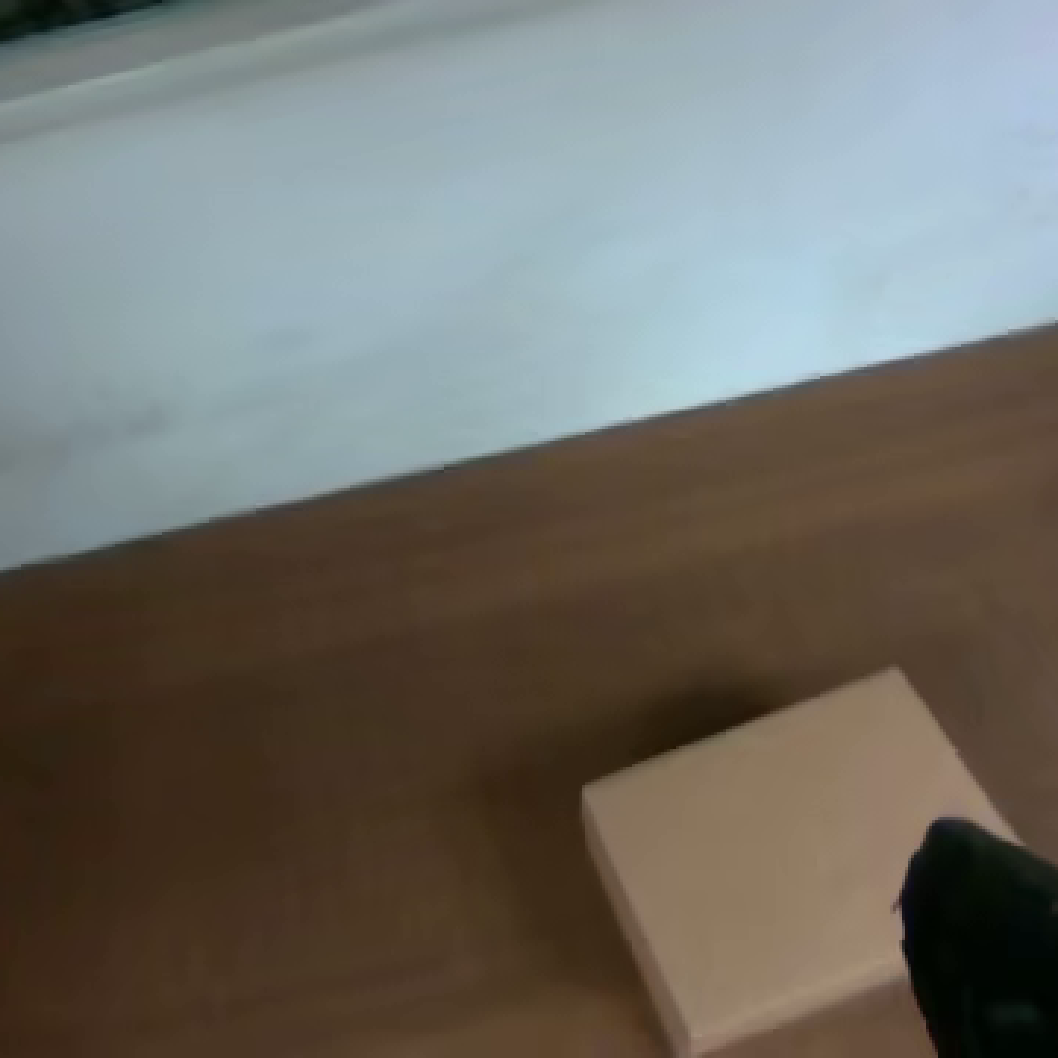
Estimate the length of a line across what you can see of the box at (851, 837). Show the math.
True size ≈ 20.0 cm
Edge pixels: (625, 928), (977, 788)
Size in the image = √((977 − 625)² + (928 − 788)²) = 379 px
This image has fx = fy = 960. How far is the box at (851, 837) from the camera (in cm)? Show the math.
Depth = focal length × true size / size in the image = 960 × 20.0 / 379 = 50.7 cm
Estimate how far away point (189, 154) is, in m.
0.566
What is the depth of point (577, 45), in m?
0.556
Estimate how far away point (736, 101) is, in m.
0.601
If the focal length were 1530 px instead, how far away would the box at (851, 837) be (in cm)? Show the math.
Depth = focal length × true size / size in the image = 1530 × 20.0 / 379 = 80.7 cm
